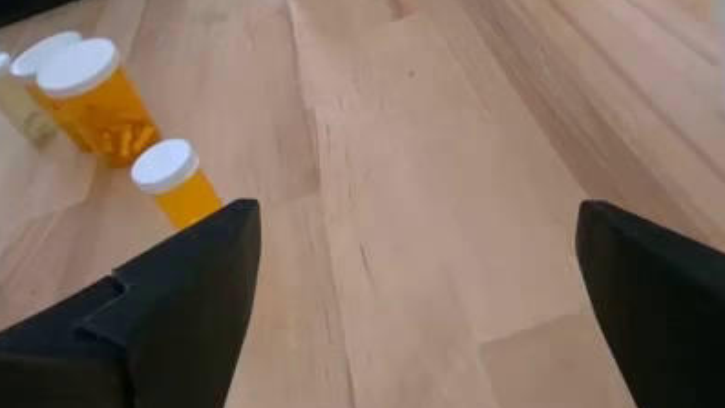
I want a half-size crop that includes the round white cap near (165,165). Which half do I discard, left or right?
Right
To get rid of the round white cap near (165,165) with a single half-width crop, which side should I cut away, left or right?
Left
